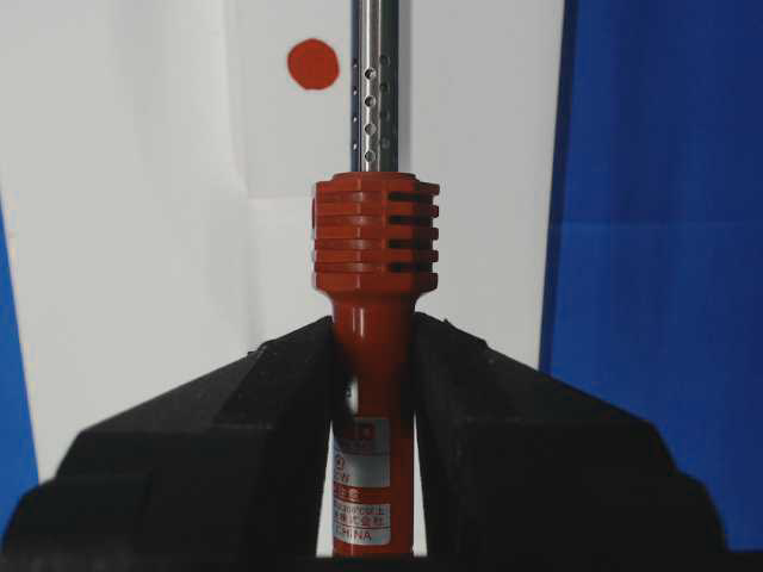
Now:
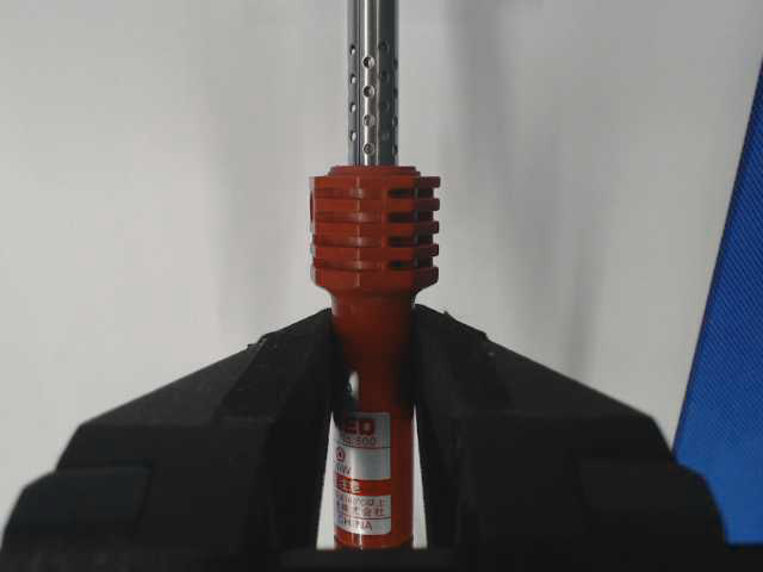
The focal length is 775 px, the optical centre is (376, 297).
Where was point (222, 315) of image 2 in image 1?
hidden
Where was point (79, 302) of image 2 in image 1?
[133, 386]
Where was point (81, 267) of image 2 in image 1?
[137, 363]
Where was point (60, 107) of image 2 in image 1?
[131, 263]
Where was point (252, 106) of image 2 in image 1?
[249, 259]
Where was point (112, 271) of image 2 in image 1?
[157, 365]
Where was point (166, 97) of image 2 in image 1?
[197, 255]
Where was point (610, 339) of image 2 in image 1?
hidden
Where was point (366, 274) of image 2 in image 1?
moved
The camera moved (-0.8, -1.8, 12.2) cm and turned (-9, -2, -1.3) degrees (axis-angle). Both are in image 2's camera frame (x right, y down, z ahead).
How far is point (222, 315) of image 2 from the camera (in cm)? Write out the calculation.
In image 1: hidden, so can't triangulate
Depth by eye ≈ 23.1 cm
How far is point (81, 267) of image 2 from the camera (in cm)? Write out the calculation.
In image 1: (137, 363)
Lens distortion: small
Corrected for the turn = (137, 363) rotated by (9, 2, 1.3) degrees = (166, 236)
Shift in x = 166 − 81 = 85 px
Pixels from centre = 166 − 376 = -210 px
Depth = (focal length × move right − pixels from centre × move ahead) / shift = (775 × (-0.8) − (-210) × 12.2) / 85 = (-620 − (-2562)) / 85 = 1942 / 85 = 22.8 cm
